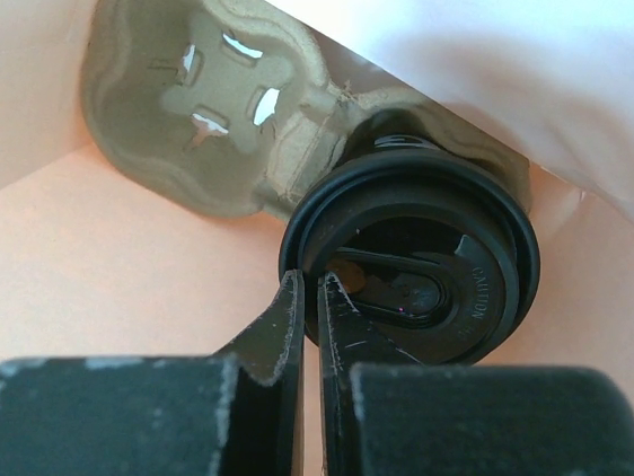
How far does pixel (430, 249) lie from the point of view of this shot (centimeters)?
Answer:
14.8 centimeters
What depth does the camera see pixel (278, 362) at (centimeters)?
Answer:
7.6 centimeters
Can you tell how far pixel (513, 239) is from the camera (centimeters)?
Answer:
15.2 centimeters
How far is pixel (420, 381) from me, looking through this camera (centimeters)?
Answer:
3.4 centimeters
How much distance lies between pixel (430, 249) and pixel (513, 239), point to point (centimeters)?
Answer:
3.0 centimeters
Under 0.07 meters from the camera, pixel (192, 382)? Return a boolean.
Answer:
true
